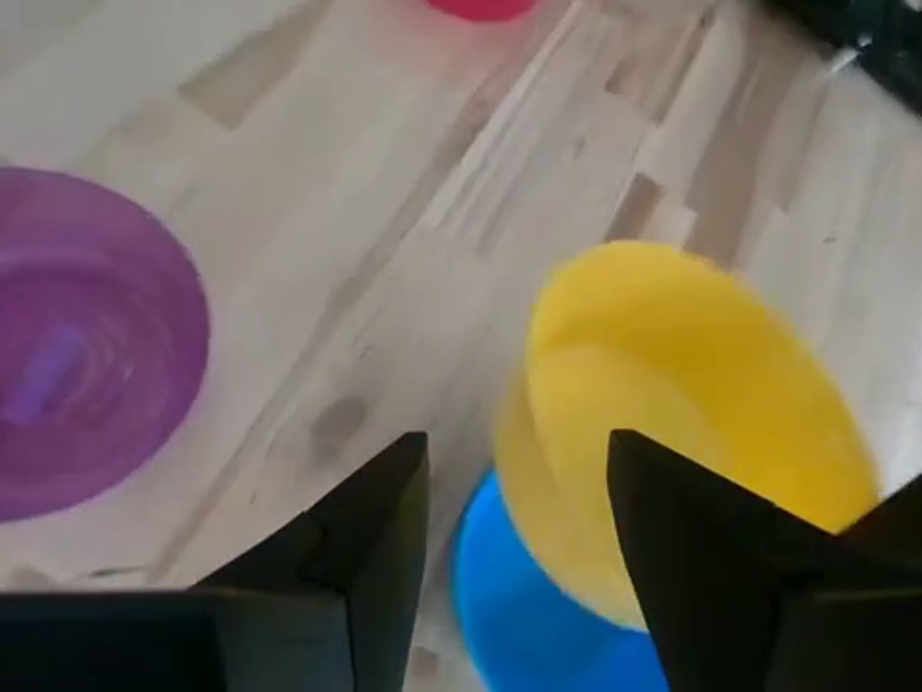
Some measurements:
Estimate how far the blue bowl at pixel (544, 644) sits to the left or right of the gripper tips. Roughly is fine. -> I'd say 2 cm to the right.
What's the depth of the purple bowl at pixel (27, 318) in this frame? Roughly is fine. -> That's 24 cm.
How far must the jaws travel forward to reach the level of the yellow bowl at pixel (663, 356)? Roughly is fine. -> 10 cm forward.
How far sideways must you move the gripper to be aligned with the yellow bowl at pixel (663, 356)? Roughly is fine. -> Roughly 6 cm to the right for the yellow bowl at pixel (663, 356).
